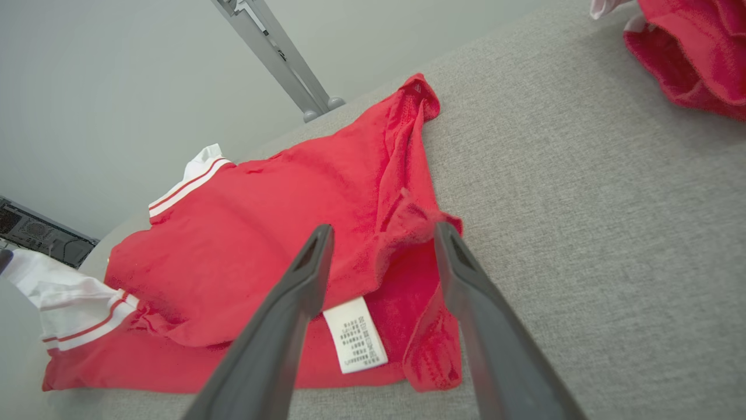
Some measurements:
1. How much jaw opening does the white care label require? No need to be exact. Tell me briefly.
The width of the white care label is 2 cm.
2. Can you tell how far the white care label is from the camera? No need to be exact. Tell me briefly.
The white care label has a depth from the camera of 14 cm.
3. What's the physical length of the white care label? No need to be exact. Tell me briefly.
End to end, the white care label spans about 3 cm.
